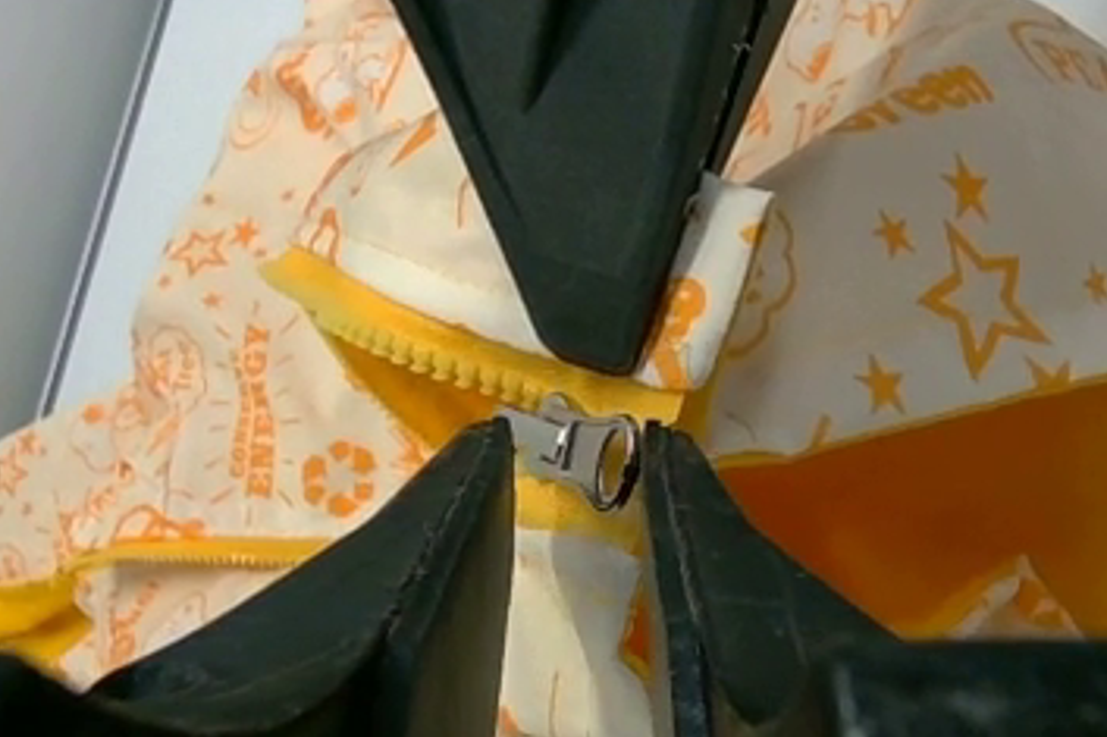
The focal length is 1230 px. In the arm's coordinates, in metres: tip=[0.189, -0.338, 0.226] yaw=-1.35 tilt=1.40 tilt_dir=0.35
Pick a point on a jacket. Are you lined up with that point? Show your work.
Jacket: at (936, 243)
Going straight down, the gripper lands at: (613, 477)
Offset right in the image ≈ 0.024 m
Offset up in the image ≈ 0.052 m
Image right, in the arm's axes = (cos(yaw), sin(yaw)) = (cos(-1.35), sin(-1.35)) = (0.219, -0.976)
Image up, in the arm's axes = (-sin(yaw), cos(yaw)) = (0.976, 0.219)
Move = offset right × image right + offset up × image up = 0.024 × (0.219, -0.976) + 0.052 × (0.976, 0.219) = (0.056, -0.012) m
New position = tip + move = (0.189, -0.338) + (0.056, -0.012) = (0.245, -0.350) m
Length of the move = √(0.056² + (-0.012)²) = 0.057 m
Lined up (within 0.02 m)? 0.057 ≥ 0.02, so no
